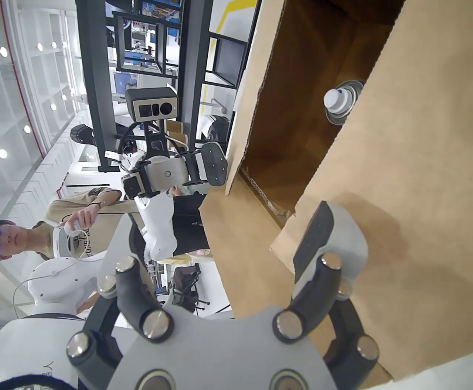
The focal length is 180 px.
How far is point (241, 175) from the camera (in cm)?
25.7
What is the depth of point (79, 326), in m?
0.32
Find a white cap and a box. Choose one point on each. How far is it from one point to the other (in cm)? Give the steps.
White cap: pixel (337, 101), depth ≈ 15.9 cm
Box: pixel (398, 166), depth ≈ 9.0 cm
Difference in the image plane ≈ 7.3 cm
Depth difference = 15.9 - 9.0 = 6.9 cm
Straight-line distance = √(difference in the image plane² + depth difference²) = √(7.3² + 6.9²) = 10.0 cm
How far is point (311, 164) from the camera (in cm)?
28.8
